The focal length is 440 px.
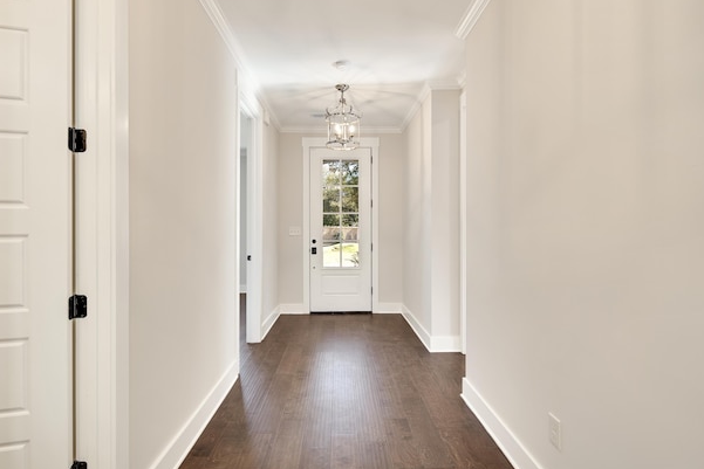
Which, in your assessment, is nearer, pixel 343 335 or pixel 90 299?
pixel 90 299

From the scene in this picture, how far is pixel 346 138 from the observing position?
483cm

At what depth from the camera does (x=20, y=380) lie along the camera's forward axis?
1461mm

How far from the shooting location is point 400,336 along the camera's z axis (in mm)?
4936

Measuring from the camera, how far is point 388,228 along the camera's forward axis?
6259 mm

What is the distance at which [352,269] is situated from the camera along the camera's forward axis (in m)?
6.22

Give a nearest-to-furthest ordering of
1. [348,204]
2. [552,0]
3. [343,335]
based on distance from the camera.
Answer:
[552,0]
[343,335]
[348,204]

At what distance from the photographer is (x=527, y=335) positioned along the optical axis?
2108mm

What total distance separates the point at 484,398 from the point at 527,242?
1.17m

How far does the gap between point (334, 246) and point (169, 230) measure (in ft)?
13.5

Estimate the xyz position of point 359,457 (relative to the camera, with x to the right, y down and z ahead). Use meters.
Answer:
(0.04, 1.18, 2.30)

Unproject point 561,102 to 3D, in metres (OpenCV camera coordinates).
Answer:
(0.84, -0.53, 1.78)

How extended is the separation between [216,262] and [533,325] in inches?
79.9

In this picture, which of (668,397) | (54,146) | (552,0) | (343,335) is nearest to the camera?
(668,397)

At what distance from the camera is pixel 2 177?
4.71ft

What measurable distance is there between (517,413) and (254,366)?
7.74ft

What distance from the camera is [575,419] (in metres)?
1.67

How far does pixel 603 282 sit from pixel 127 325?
1.73 m

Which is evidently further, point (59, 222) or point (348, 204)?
point (348, 204)

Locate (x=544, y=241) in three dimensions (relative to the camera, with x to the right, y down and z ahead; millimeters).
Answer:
(846, 31, 1943)

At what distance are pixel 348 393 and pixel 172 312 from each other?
1538 mm

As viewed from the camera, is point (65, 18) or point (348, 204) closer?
point (65, 18)

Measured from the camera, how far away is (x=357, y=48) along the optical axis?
3.52 metres
